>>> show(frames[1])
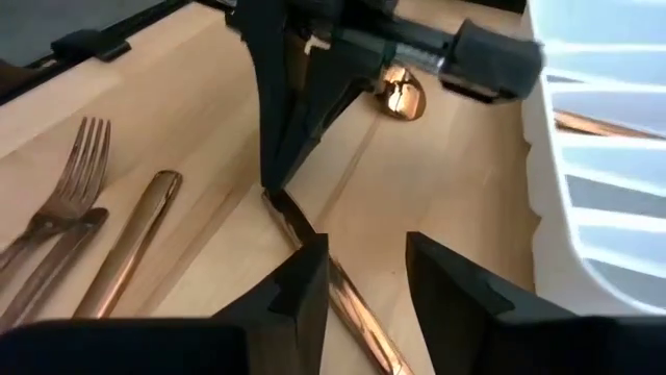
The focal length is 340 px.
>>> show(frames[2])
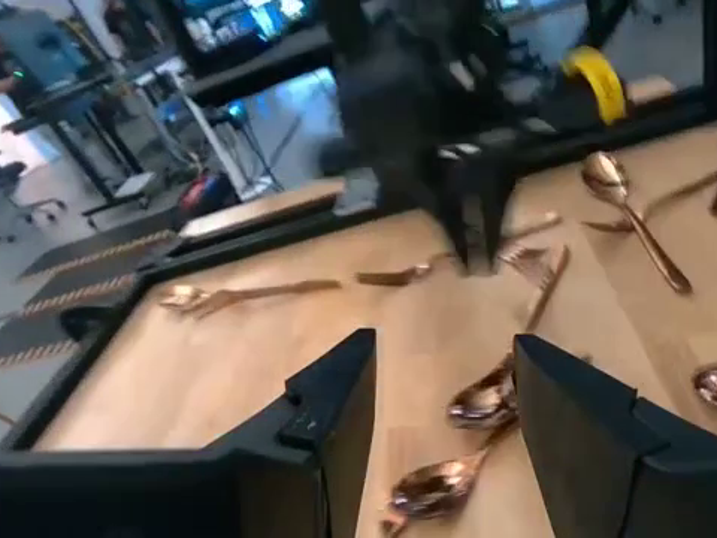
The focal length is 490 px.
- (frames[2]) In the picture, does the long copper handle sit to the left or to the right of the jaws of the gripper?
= right
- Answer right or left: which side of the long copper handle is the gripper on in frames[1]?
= right
